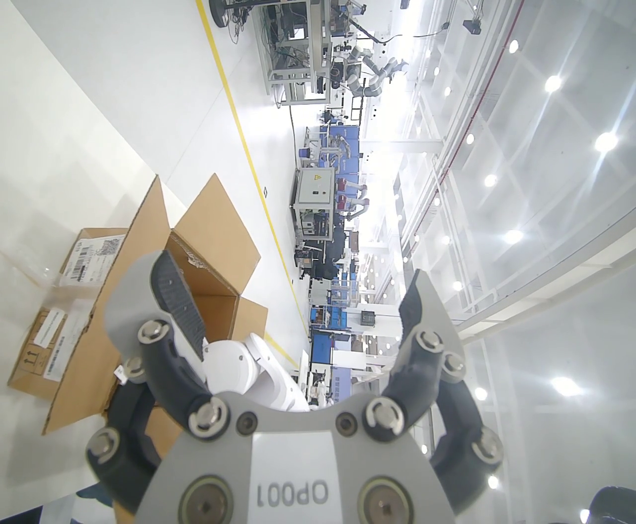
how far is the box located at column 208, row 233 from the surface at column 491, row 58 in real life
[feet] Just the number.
20.6
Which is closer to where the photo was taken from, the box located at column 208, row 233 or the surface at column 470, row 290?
box located at column 208, row 233
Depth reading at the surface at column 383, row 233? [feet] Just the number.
23.1
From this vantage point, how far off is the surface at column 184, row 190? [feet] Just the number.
5.2
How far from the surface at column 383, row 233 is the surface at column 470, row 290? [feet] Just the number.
9.1
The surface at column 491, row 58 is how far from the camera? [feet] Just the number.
13.1
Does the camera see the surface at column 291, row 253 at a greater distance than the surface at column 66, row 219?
yes
